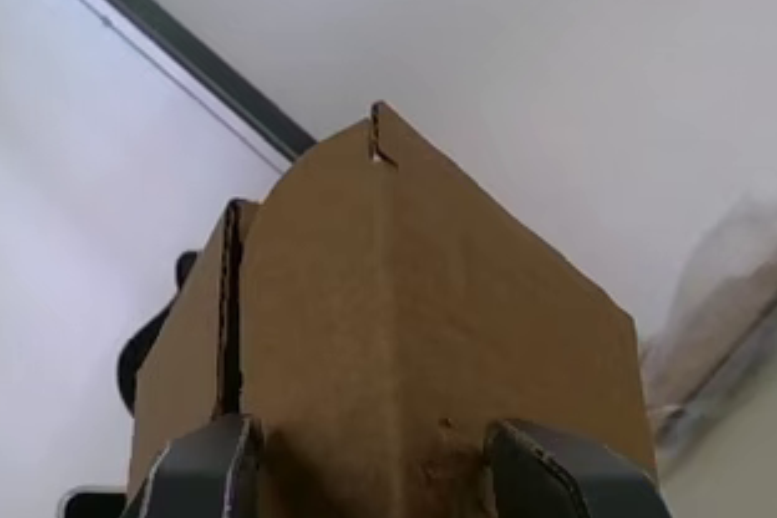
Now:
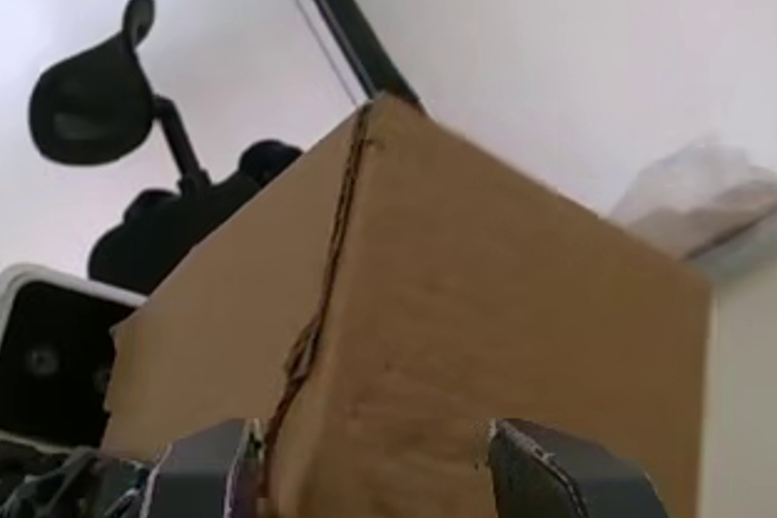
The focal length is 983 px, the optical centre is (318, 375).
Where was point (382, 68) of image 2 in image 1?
hidden
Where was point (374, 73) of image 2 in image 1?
hidden
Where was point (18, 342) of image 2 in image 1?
out of view
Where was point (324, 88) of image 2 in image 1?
hidden
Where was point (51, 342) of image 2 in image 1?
out of view
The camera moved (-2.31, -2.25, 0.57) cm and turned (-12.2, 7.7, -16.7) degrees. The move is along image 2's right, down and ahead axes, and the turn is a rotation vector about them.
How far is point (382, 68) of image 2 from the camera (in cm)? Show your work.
Match in image 1: hidden, so can't triangulate
Estimated depth ≈ 117.9 cm
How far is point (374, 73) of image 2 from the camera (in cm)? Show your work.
Match in image 1: hidden, so can't triangulate
Estimated depth ≈ 117.2 cm
